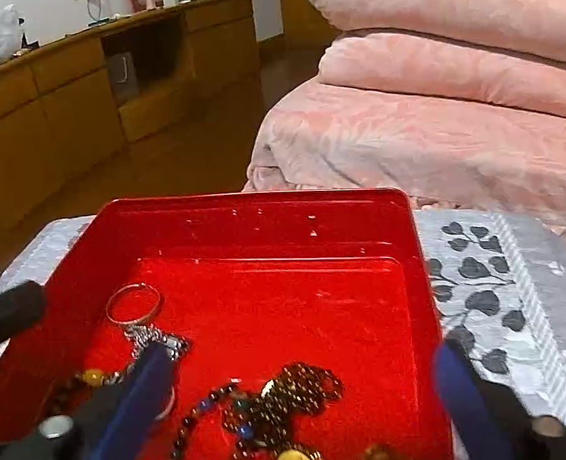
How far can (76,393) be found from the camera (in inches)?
9.42

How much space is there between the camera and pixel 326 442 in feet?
0.67

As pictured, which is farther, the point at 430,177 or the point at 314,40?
the point at 314,40

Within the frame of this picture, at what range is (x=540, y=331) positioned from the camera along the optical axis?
0.774 ft

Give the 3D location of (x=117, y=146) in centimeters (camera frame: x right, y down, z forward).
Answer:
(-79.2, -40.3, 177.6)

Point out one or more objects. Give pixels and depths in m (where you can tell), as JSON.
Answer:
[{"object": "dark multicolour bead bracelet", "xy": [205, 443]}, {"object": "bed", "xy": [433, 143], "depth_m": 0.639}, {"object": "silver bangle ring", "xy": [133, 303]}, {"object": "wooden sideboard", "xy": [75, 98], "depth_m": 1.491}, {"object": "red tray", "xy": [264, 215], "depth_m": 0.311}, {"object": "grey leaf-patterned cloth", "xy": [511, 313], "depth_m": 0.254}]

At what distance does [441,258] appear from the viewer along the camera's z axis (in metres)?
0.31

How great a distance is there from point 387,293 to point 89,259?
0.761 ft

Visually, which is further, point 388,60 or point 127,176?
point 127,176

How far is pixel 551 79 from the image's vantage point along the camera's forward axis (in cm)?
63.9

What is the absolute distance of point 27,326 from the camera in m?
0.14

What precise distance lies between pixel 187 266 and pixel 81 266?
96 mm

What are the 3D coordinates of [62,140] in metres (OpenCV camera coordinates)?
(-0.936, -0.385, 1.491)

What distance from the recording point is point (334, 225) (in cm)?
30.8

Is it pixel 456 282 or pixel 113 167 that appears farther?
pixel 113 167

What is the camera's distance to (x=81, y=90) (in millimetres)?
1506

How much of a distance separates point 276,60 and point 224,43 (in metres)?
0.89

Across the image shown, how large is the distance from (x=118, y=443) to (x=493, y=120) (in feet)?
2.60
